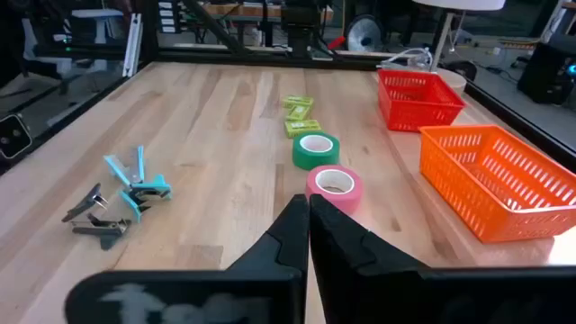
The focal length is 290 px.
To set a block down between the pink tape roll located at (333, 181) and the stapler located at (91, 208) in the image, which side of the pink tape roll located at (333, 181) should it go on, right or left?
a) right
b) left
b
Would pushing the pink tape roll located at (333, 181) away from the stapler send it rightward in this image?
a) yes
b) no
a
